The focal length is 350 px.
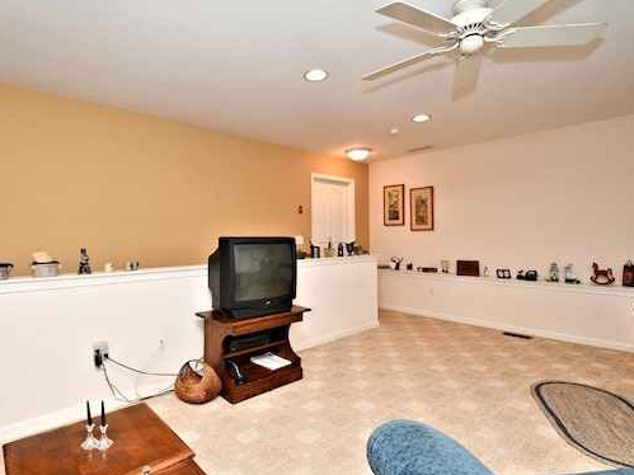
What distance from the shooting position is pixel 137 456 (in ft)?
4.31

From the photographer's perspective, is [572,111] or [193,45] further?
[572,111]

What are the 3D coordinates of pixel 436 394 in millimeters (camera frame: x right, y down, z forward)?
(904, 1199, 2756)

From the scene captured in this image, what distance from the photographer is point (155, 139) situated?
3.51 meters

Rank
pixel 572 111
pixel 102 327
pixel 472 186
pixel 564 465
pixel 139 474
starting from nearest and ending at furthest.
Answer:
pixel 139 474 → pixel 564 465 → pixel 102 327 → pixel 572 111 → pixel 472 186

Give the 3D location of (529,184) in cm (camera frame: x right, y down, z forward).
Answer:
(267, -67, 458)

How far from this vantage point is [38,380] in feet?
7.27

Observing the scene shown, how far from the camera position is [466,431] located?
2.25 meters

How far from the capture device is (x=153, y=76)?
8.61ft

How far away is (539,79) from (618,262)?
8.03 ft

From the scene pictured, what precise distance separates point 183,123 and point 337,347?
9.68ft

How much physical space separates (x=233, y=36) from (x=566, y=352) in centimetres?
423

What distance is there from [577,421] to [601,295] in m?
2.17

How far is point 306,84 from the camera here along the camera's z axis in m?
2.84

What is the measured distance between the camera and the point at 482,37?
6.09 feet

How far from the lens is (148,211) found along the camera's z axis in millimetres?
3473

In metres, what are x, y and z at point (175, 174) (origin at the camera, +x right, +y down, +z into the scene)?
(-1.51, -0.67, 3.68)

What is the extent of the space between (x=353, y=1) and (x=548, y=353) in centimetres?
374

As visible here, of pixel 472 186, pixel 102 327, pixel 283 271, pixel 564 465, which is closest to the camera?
pixel 564 465

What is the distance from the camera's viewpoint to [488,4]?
187 centimetres

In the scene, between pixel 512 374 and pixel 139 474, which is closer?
pixel 139 474

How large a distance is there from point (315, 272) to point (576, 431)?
2474 millimetres

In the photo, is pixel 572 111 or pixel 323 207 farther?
pixel 323 207
